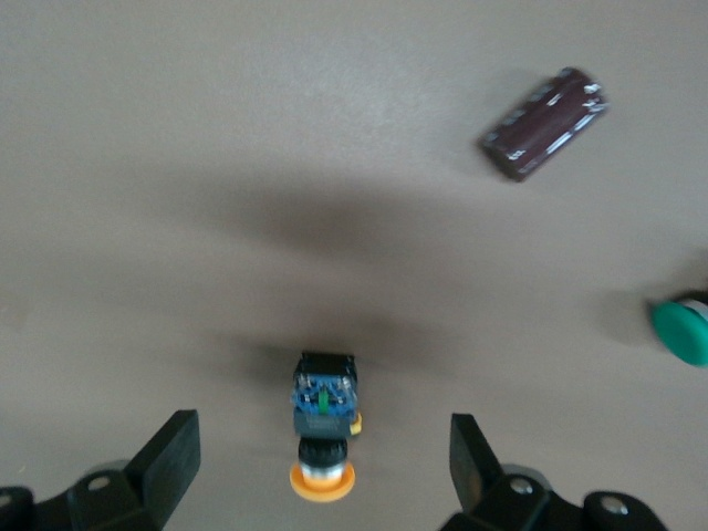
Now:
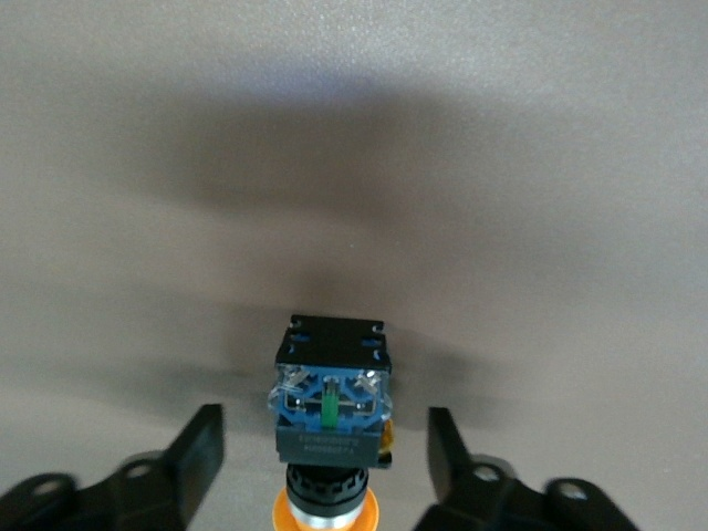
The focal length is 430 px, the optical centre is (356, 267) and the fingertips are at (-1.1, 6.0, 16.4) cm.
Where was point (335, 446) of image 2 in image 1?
[327, 425]
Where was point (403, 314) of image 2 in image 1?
[365, 350]
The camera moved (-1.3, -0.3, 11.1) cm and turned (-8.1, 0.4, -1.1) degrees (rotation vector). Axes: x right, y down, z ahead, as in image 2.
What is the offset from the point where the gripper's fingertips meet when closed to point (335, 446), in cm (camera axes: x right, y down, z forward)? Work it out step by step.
Match in image 1: (327, 425)
Lens distortion: small
With the camera's turn undone = (327, 425) rotated by (8.1, -0.4, 1.1) degrees = (323, 358)
Shift in y = 358 - 446 = -88 px
Pixels from centre = 358 - 267 = 91 px
Depth = (focal length · move down - pixels from centre · move ahead) / shift = (430 · (-0.3) - 91 · 11.1) / (-88) = (-129 - 1010.1) / (-88) = -1139.1 / (-88) = 12.9 cm
Right of the camera = (x - centre x) · depth / focal length = (335 - 356) · 12.9 / 430 = -0.6 cm
Down from the camera = (y - centre y) · depth / focal length = (446 - 267) · 12.9 / 430 = 5.4 cm
Offset = (right, down, depth) - fingertips = (-0.6, 5.4, 12.9) - (-1.1, 6.0, 16.4) = (0.5, -0.6, -3.5) cm
Between the fingers? maybe
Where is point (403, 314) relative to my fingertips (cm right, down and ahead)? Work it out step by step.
Match in image 1: (365, 350)
Lens distortion: small
With the camera's turn undone = (365, 350) rotated by (8.1, -0.4, 1.1) degrees = (361, 288)
Shift in x = 361 - 403 = -42 px
Pixels from centre = 361 - 356 = 5 px
Depth = (focal length · move right - pixels from centre · move ahead) / shift = (430 · (-1.3) - 5 · 11.1) / (-42) = (-559 - 55.5) / (-42) = -614.5 / (-42) = 14.6 cm
Right of the camera = (x - centre x) · depth / focal length = (403 - 356) · 14.6 / 430 = 1.6 cm
Down from the camera = (y - centre y) · depth / focal length = (314 - 267) · 14.6 / 430 = 1.6 cm
Offset = (right, down, depth) - fingertips = (1.6, 1.6, 14.6) - (-1.1, 6.0, 16.4) = (2.7, -4.4, -1.8) cm
Between the fingers? no
